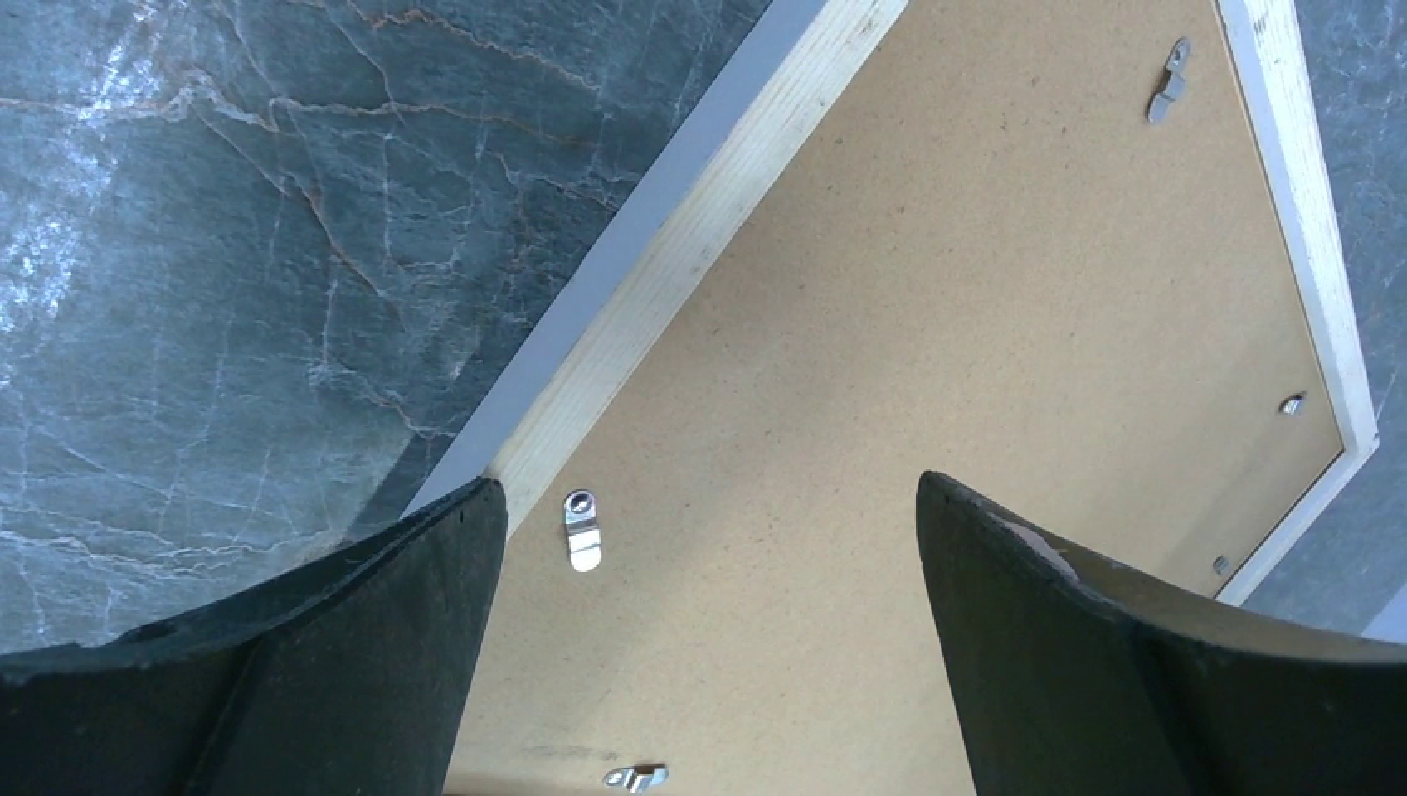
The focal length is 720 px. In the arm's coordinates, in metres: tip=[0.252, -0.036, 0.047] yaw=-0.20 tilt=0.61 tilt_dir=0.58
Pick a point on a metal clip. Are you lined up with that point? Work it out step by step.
Metal clip: pixel (578, 509)
Where the gripper would land if lowered vertically: (644, 420)
Error right in the picture ≈ -0.018 m
Error up in the picture ≈ -0.021 m
Picture right, in the arm's axes = (cos(yaw), sin(yaw)) = (cos(-0.20), sin(-0.20)) = (0.980, -0.199)
Picture up, in the arm's axes = (-sin(yaw), cos(yaw)) = (0.199, 0.980)
Move = error right × picture right + error up × picture up = -0.018 × (0.980, -0.199) + (-0.021) × (0.199, 0.980) = (-0.022, -0.017) m
Target = tip + move = (0.252, -0.036) + (-0.022, -0.017) = (0.230, -0.053) m
Length of the move = √((-0.022)² + (-0.017)²) = 0.028 m
Lined up (within 0.02 m)? 0.028 ≥ 0.02, so no
